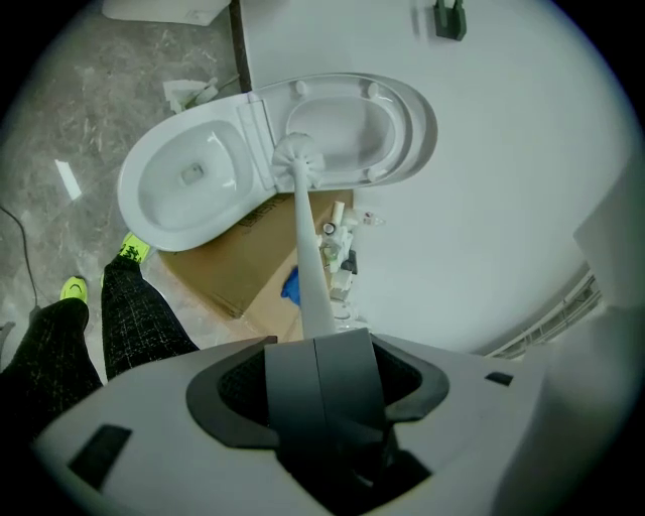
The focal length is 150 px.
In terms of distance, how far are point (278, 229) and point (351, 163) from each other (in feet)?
1.161

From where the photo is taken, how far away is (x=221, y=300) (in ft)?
1.092

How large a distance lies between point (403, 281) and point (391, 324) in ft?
2.208

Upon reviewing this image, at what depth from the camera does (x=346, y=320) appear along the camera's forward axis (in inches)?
52.35

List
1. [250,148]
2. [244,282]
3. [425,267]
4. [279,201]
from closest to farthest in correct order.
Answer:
1. [244,282]
2. [250,148]
3. [279,201]
4. [425,267]

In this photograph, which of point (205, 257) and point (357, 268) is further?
point (357, 268)

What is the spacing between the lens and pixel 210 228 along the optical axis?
1.304 ft

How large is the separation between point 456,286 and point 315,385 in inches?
48.35

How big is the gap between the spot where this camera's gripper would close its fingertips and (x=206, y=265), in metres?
0.482

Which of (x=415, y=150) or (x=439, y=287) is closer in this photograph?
(x=415, y=150)

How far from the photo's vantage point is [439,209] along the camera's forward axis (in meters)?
0.618

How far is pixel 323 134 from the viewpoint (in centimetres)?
44.5

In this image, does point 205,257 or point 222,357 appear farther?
point 205,257

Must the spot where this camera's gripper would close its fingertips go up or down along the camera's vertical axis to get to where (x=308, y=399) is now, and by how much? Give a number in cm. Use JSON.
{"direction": "down", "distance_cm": 1.9}

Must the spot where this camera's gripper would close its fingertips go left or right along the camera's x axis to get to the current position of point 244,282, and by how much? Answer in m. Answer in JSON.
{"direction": "left", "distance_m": 0.196}

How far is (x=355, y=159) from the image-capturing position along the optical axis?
1.600 feet

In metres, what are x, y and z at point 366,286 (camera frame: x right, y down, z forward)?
(0.363, 0.203, 1.175)

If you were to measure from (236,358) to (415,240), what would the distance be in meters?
0.929

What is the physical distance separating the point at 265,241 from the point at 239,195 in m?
0.247

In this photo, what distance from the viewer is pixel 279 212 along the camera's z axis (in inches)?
21.78

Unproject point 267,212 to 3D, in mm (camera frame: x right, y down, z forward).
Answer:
(-207, -193, 566)

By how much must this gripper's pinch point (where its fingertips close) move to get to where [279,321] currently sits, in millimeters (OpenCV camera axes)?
(-133, 133, 331)

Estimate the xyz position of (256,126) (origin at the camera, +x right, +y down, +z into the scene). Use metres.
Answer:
(-0.216, -0.456, 0.394)

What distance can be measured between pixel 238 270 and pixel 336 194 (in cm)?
49.0

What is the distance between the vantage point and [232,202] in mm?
497

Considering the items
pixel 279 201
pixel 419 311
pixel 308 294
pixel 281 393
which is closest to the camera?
pixel 281 393

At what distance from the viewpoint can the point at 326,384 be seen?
6.9 cm
